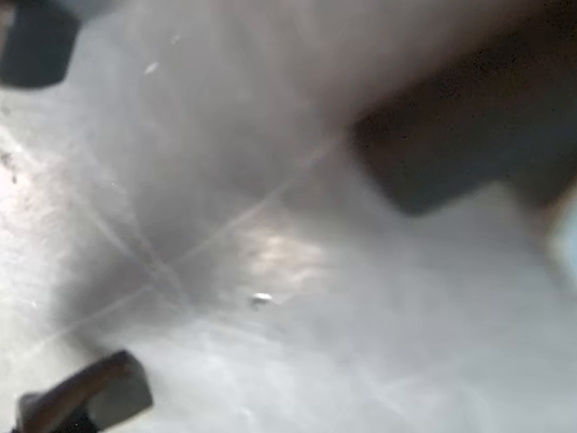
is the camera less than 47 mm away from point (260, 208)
No.

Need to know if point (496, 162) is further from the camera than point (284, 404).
No.

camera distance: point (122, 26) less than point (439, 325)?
Yes.

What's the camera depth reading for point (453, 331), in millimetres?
Roughly 115 mm.

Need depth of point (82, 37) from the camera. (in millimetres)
Roughly 83 mm.

